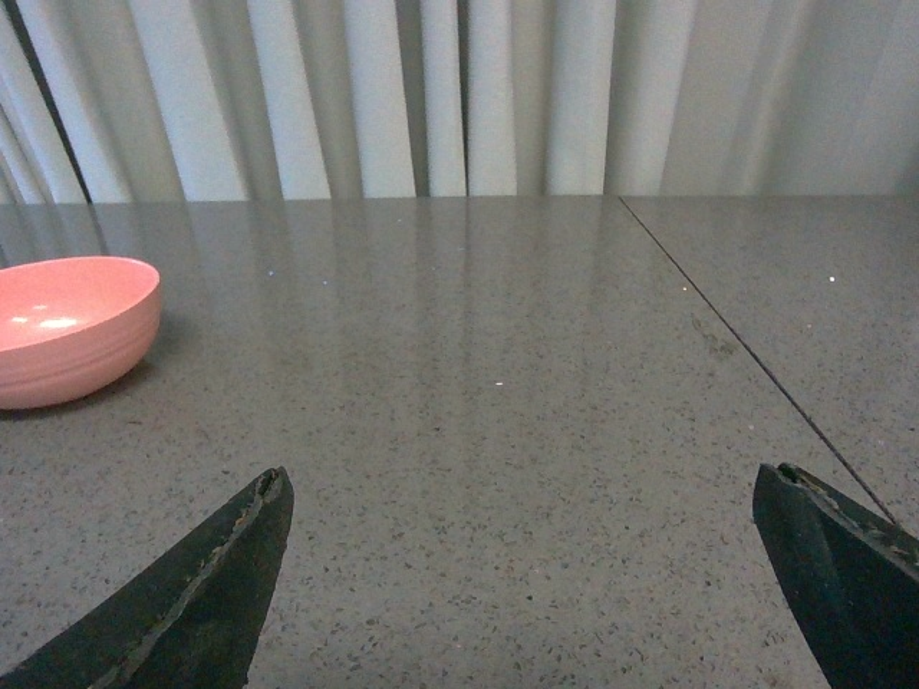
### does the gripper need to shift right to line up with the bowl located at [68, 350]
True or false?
False

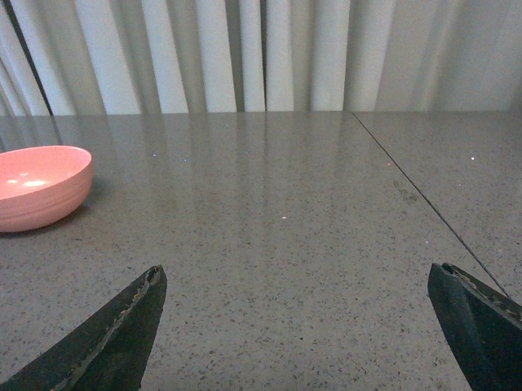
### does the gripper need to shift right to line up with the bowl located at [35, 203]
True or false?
False

